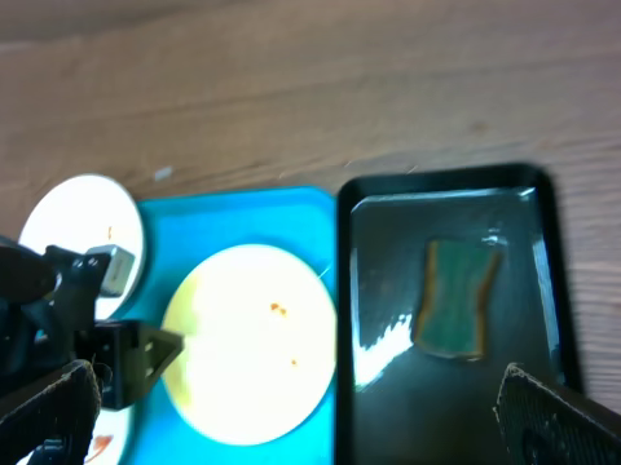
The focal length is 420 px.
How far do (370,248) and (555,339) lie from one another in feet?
0.563

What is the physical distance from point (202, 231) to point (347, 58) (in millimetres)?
262

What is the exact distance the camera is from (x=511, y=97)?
41.9cm

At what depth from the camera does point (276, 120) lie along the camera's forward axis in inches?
19.45

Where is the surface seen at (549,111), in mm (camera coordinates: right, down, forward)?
(227, -116, 405)

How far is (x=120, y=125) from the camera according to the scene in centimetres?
56.7

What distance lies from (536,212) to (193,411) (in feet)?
1.225

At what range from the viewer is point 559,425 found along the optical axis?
2.97 inches

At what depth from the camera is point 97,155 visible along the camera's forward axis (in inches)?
22.18

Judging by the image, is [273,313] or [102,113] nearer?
[273,313]

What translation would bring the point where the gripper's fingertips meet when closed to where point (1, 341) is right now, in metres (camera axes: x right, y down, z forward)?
(-0.173, 0.028, 0.137)

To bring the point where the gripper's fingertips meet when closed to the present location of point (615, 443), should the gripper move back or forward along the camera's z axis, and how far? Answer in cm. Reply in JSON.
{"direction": "back", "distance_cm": 3.2}

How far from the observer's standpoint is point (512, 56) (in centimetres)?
43.1

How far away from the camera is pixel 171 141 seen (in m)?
0.532

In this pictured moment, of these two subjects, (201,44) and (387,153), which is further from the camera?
(201,44)

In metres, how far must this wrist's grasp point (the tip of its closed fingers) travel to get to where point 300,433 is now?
0.326

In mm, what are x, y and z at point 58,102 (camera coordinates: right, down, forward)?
(-383, -198, 620)

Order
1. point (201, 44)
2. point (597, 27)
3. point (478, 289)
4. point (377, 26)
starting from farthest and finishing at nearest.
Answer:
point (201, 44), point (377, 26), point (597, 27), point (478, 289)

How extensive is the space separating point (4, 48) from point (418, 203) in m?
0.759

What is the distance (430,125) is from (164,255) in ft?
1.067

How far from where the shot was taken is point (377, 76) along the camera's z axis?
47.1cm

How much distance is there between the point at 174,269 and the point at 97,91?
1.056ft

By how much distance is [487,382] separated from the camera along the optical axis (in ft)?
1.157

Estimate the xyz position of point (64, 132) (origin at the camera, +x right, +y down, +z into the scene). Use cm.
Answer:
(-36.1, -14.7, 59.7)

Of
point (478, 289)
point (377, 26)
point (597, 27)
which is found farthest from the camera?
point (377, 26)

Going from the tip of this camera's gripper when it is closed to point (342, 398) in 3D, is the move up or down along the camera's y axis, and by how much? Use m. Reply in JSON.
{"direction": "down", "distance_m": 0.114}

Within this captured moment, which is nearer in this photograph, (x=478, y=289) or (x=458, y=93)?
(x=478, y=289)
